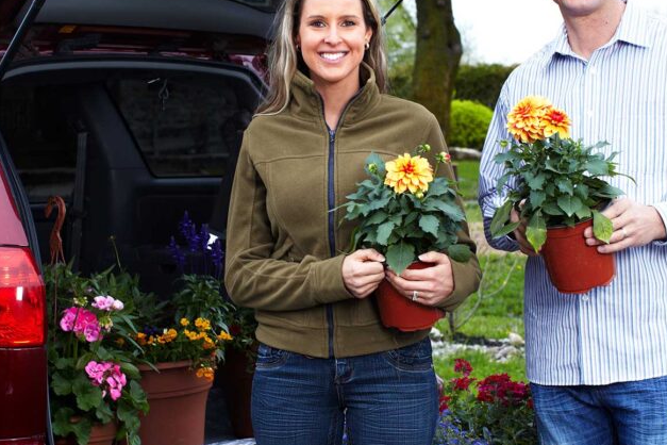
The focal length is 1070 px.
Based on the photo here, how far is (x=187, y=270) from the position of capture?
4.12 m

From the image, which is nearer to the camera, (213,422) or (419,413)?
(419,413)

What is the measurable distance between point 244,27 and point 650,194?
1852 mm

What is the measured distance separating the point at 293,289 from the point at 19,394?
2.45 feet

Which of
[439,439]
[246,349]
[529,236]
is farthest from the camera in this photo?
[246,349]

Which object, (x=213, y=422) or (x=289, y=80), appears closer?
(x=289, y=80)

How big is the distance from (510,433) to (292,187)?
1.24m

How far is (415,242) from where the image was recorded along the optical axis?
2385mm

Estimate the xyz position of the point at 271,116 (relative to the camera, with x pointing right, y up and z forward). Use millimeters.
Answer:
(-148, 253, 2541)

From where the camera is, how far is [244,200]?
99.2 inches

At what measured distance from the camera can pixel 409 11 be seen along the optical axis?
33.6 meters

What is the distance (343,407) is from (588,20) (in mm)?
1077

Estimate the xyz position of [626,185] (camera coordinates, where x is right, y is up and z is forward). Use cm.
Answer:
(68, 9, 250)

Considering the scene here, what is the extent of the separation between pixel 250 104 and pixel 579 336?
6.41ft

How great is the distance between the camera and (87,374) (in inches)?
117

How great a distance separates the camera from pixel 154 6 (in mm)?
3565

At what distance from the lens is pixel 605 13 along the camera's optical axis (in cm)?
250

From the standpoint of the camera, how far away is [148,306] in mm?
3548

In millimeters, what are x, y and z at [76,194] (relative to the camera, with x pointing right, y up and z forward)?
(-1129, 124, 4656)

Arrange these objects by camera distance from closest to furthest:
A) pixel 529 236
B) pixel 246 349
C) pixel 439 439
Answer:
pixel 529 236 < pixel 439 439 < pixel 246 349

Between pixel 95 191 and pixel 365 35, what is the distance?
98.5 inches

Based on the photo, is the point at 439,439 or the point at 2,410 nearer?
the point at 2,410

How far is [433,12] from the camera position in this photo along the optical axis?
13661 millimetres
